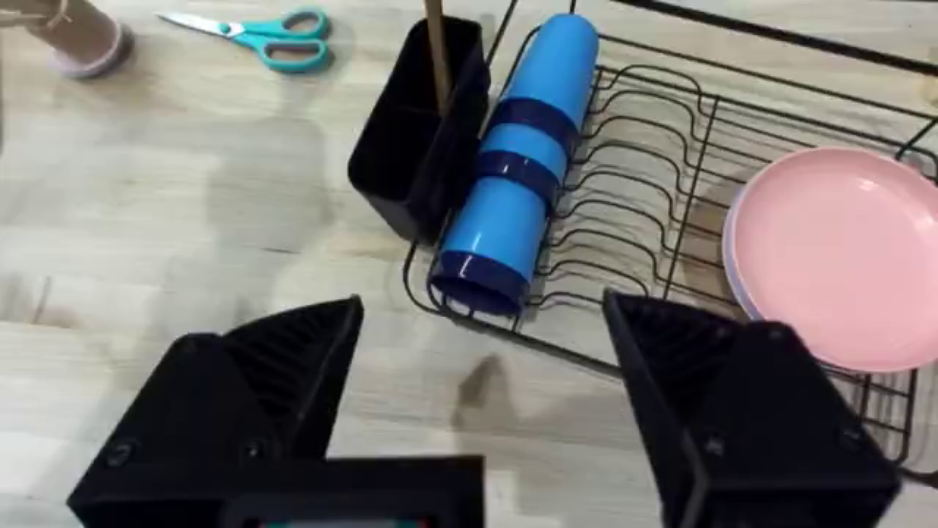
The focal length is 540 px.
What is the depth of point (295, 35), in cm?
56.0
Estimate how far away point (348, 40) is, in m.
0.570
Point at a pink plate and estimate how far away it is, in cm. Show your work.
Location: (836, 257)
Opposite edges: (830, 148), (830, 364)
Span in the image = 364 - 148 = 216 px
True span: about 17.3 cm
Depth = focal length * true span / span in the image = 540 * 17.3 / 216 = 43.2 cm
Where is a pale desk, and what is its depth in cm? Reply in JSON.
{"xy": [192, 191], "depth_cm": 52.4}
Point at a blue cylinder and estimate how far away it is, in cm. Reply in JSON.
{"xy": [522, 162], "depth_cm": 40.7}
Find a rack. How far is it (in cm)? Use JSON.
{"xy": [661, 140], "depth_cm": 50.5}
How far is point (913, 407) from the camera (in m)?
0.416
